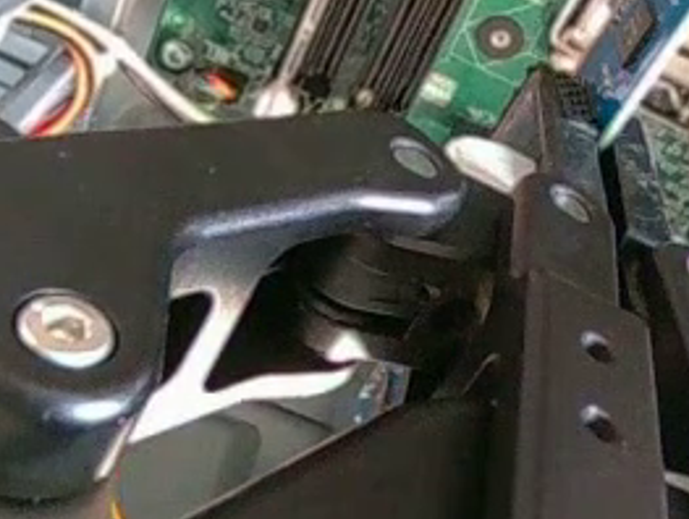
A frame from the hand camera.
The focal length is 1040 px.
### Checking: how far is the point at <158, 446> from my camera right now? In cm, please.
approx. 33.2 cm

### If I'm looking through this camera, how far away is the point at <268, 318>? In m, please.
approx. 0.117 m

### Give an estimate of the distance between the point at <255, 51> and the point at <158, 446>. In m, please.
approx. 0.129 m

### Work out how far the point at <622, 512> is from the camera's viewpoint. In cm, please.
approx. 7.6 cm

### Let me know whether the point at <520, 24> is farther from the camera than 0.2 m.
yes

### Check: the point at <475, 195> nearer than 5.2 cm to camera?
no

